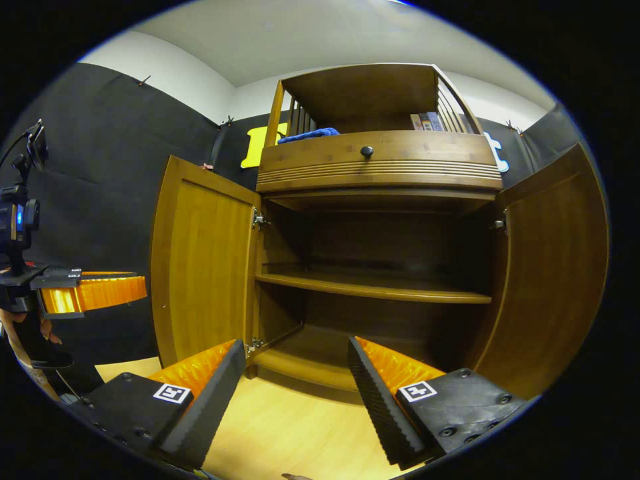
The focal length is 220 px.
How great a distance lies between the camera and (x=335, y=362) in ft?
1.707

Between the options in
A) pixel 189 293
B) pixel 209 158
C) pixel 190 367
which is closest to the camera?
pixel 190 367

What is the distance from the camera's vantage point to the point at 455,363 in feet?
1.275

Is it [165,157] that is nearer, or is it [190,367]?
[190,367]

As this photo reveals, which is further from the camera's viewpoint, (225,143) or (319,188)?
(225,143)

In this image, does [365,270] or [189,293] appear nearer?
[189,293]

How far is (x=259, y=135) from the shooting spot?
1.061 m

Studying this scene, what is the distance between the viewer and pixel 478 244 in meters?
0.434

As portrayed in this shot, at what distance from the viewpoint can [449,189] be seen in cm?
35.0

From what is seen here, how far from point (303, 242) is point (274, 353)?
435mm

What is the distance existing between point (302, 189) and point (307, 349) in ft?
1.769

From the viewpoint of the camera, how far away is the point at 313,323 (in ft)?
2.615

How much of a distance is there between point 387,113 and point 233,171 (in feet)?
2.860

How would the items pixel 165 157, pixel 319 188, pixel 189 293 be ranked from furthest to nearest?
1. pixel 165 157
2. pixel 319 188
3. pixel 189 293

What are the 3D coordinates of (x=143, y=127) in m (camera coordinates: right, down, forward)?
(-0.835, -0.651, 0.625)

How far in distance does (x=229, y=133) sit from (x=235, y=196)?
3.592 feet

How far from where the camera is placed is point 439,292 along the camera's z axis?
38.8 cm

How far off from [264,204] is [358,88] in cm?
67.3

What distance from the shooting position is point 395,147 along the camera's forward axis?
0.394 meters

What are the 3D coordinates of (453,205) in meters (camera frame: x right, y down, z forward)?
(0.317, -0.094, 0.429)

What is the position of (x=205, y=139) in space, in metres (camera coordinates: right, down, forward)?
(-0.689, -0.724, 1.056)

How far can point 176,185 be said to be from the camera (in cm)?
28.0

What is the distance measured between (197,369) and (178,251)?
27.7cm
